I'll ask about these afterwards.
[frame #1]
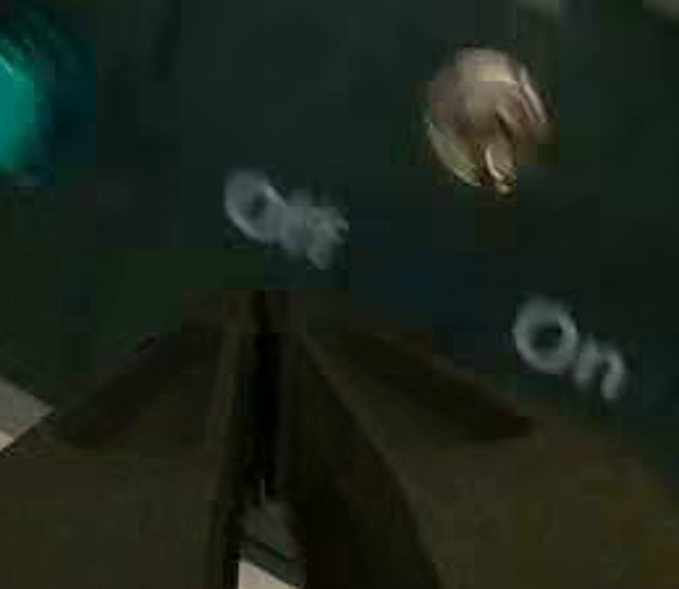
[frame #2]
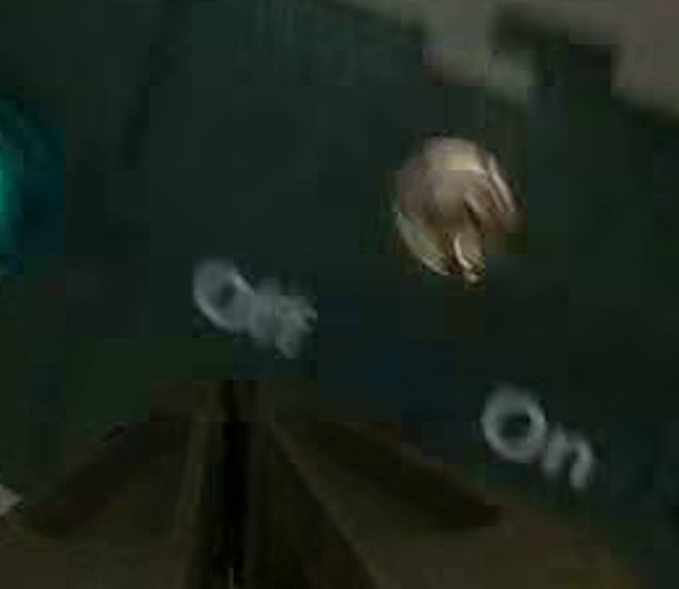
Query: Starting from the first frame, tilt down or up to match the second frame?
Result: Up
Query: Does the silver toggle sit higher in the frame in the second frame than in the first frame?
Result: No
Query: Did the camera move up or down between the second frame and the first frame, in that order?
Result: Down
